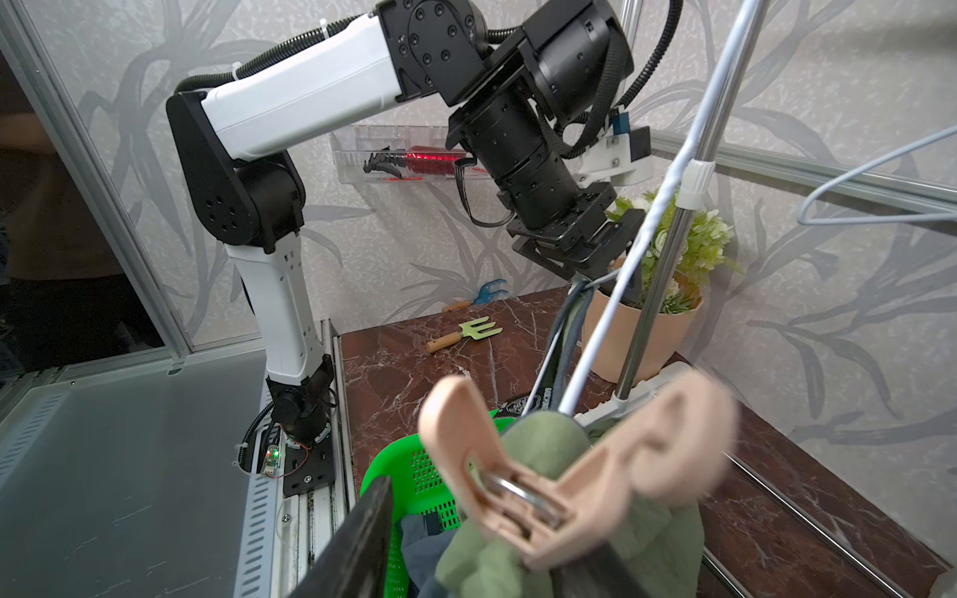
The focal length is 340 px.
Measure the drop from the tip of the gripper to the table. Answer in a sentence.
The tips are 16 inches up.
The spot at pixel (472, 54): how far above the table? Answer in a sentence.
Its height is 20 inches.
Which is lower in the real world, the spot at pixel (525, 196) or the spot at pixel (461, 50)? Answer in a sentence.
The spot at pixel (525, 196) is lower.
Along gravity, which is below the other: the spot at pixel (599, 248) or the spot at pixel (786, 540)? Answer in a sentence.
The spot at pixel (786, 540) is lower.
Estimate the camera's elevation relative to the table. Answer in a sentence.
The camera is at 19 inches.
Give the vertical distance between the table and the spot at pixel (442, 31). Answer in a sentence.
It's 20 inches up.
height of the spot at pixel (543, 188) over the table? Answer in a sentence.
It's 16 inches up.
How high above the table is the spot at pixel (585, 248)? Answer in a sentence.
It's 15 inches up.
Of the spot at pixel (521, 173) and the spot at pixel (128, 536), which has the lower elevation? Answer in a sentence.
The spot at pixel (128, 536) is lower.
